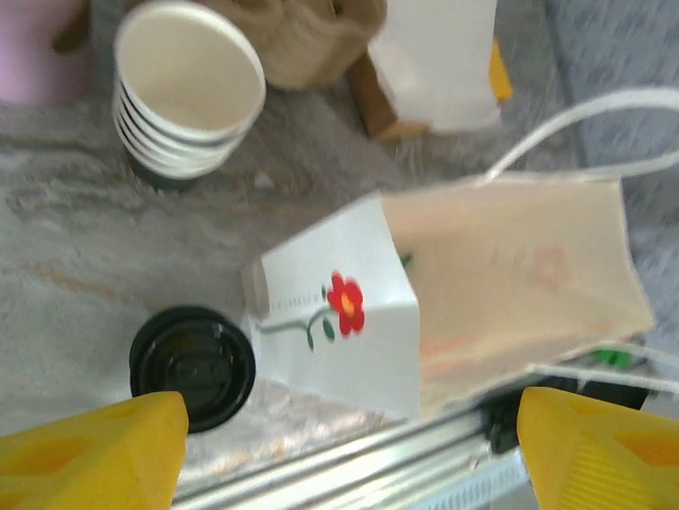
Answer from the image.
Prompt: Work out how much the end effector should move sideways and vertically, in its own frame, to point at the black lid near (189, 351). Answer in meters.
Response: Left by 0.128 meters and down by 0.140 meters

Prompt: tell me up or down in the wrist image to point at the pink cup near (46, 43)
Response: Up

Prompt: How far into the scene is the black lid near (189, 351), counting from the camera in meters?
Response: Roughly 0.332 meters

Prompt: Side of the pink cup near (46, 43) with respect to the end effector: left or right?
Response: Left

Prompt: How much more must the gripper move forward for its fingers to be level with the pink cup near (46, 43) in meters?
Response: Roughly 0.263 meters

